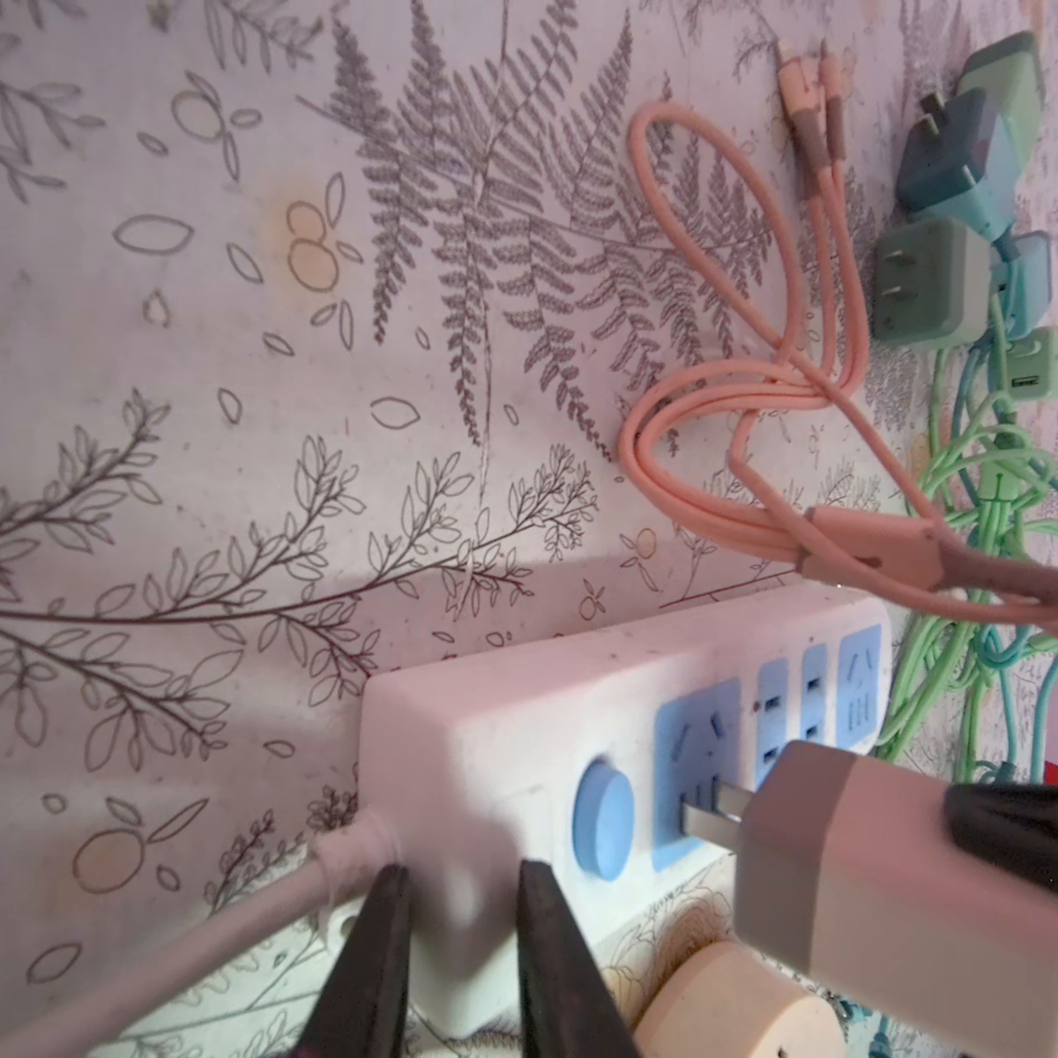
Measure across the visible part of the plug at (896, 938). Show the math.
Actual size ≈ 3.0 cm
Opposite edges: (864, 1005), (947, 833)
Size in pixels = √((947 − 864)² + (1005 − 833)²) = 191 px
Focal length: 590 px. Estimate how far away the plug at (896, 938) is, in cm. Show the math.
Depth = focal length × actual size ÷ size in pixels = 590 × 3.0 ÷ 191 = 9.3 cm
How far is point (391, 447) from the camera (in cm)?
11.3
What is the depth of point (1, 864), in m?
0.080
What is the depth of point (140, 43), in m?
0.085
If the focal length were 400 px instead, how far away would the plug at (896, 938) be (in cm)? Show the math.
Depth = focal length × actual size ÷ size in pixels = 400 × 3.0 ÷ 191 = 6.3 cm
